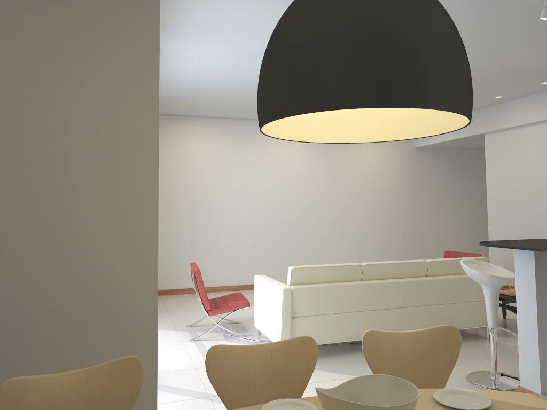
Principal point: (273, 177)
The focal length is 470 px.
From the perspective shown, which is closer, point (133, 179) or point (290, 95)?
point (290, 95)

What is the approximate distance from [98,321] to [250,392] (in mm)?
975

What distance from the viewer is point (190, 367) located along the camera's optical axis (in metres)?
4.47

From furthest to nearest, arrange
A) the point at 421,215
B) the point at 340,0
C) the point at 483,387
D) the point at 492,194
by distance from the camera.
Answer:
the point at 421,215
the point at 492,194
the point at 483,387
the point at 340,0

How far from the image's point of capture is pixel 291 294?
448cm

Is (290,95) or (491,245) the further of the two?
(491,245)

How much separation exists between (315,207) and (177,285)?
9.84 ft

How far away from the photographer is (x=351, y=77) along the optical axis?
3.51 feet

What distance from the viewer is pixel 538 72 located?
607 centimetres

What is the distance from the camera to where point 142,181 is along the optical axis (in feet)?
8.67

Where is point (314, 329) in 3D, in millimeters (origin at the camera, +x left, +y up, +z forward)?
(-399, -1484, 4614)

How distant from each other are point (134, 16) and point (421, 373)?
7.98 feet

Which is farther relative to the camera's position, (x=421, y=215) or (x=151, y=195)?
(x=421, y=215)

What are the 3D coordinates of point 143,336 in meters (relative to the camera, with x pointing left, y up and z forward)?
(0.71, -0.87, 2.59)

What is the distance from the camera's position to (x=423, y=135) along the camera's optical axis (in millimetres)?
1523

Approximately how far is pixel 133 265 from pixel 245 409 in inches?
43.9

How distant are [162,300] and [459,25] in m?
5.98

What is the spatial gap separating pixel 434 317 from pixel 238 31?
11.8ft

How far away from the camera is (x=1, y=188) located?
2.42 metres

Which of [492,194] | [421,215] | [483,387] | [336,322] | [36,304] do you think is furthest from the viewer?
[421,215]

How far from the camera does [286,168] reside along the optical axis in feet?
30.0

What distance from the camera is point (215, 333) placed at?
568cm

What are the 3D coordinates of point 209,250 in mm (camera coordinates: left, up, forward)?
(1164, -1322, 8555)
